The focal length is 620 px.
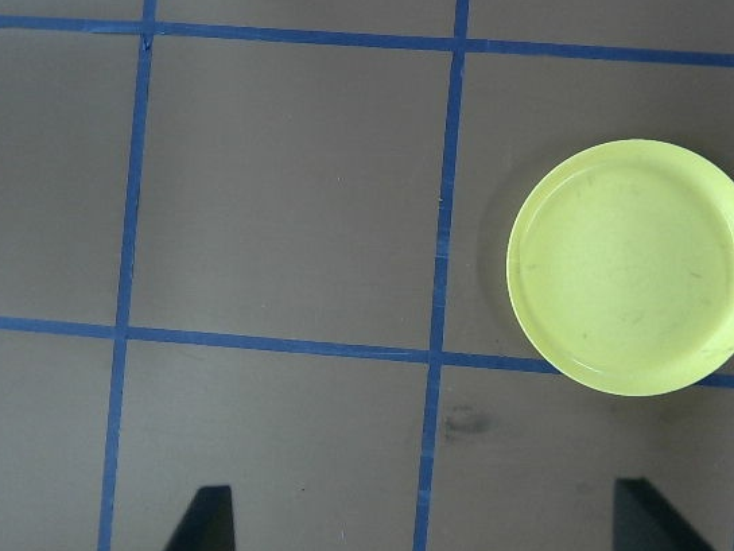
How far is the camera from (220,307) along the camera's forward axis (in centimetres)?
48.2

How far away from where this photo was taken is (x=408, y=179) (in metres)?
0.47

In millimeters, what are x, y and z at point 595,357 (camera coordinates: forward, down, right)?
(461, 61, 170)

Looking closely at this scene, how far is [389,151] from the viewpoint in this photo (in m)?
0.47

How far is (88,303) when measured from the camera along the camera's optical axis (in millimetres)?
488

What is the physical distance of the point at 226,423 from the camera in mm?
483

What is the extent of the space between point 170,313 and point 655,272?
368 mm

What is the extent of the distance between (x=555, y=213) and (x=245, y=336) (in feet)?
0.83

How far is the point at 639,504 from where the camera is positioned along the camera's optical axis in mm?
132

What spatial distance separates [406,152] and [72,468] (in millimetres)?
357

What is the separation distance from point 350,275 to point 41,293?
0.798 ft

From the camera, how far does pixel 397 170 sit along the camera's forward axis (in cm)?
47.2

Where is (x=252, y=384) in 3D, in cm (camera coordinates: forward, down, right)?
(48.1, 8.4, -8.8)

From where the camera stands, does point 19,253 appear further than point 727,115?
Yes

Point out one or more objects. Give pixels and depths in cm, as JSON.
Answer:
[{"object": "yellow plate", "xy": [636, 267], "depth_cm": 46.0}]

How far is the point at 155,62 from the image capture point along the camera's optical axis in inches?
18.95
